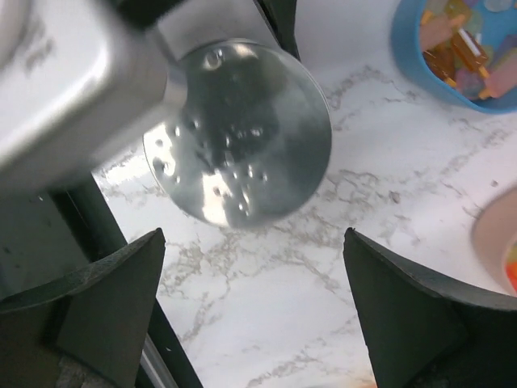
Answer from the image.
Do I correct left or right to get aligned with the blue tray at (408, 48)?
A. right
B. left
A
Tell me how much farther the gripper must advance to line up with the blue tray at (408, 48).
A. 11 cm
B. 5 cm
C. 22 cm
A
